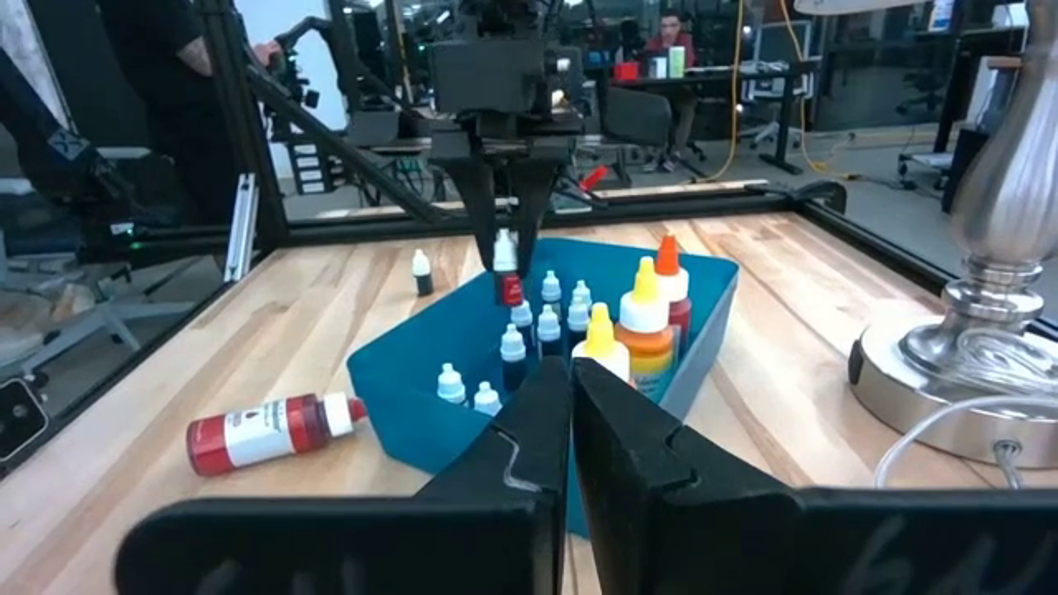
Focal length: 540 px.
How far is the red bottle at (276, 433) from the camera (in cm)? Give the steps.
Real size ≈ 3.4 cm
Edge pixels: (269, 402), (282, 455)
Size in the image = √((282 - 269)² + (455 - 402)²) = 55 px
Depth = focal length · real size / size in the image = 540 · 3.4 / 55 = 33.4 cm
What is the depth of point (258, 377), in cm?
43.3
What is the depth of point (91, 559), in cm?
28.0
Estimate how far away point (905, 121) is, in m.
3.877
